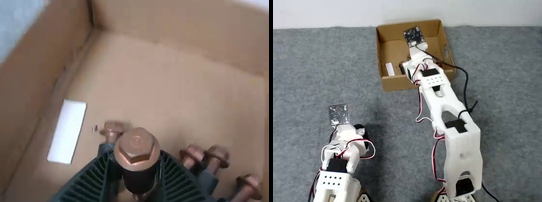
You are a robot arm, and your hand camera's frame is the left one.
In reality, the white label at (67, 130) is 2.0 centimeters wide.
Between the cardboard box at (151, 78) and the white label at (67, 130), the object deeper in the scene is the cardboard box.
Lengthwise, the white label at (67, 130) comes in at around 5.2 centimeters.
